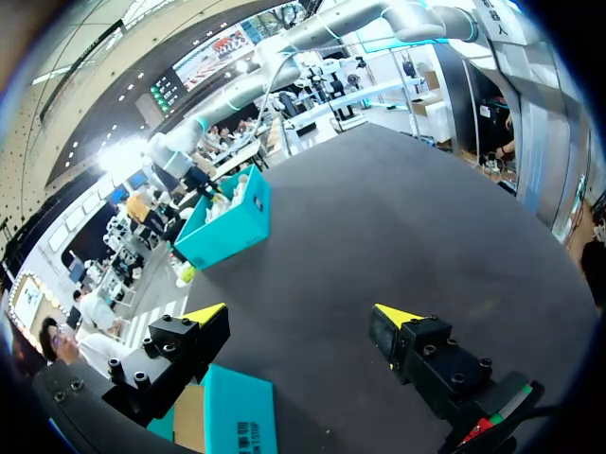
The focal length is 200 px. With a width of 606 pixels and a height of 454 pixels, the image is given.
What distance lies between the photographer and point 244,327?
1.288 ft

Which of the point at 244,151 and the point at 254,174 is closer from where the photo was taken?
the point at 254,174

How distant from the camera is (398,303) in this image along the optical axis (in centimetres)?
28.9

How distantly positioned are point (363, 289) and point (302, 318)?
12.5cm

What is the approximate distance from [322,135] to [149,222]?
4.650 metres

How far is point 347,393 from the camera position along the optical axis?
0.217 metres

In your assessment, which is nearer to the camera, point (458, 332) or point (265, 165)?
point (458, 332)

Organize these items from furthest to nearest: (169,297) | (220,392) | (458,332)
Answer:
(169,297)
(458,332)
(220,392)

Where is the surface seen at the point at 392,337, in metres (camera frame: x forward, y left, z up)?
(0.078, -0.043, -0.050)

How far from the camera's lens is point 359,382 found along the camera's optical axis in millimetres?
223

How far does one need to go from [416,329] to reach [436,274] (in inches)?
11.48

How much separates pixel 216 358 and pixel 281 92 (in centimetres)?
558.8

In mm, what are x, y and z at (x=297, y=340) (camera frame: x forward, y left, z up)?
(322, 6, -196)

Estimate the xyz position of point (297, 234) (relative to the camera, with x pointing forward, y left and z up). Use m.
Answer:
(0.547, 0.009, -0.006)

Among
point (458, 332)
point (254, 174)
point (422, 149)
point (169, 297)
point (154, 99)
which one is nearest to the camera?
point (458, 332)

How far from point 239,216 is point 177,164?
0.342 m

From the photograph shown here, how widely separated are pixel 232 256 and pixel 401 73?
1.632 m

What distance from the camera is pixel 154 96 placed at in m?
4.231

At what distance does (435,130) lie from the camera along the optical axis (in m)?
1.541

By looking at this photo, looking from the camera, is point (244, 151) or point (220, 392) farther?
point (244, 151)

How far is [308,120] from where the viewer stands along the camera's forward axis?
2047 mm

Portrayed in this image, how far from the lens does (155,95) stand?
420.4 centimetres

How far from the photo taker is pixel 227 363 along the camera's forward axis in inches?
13.21
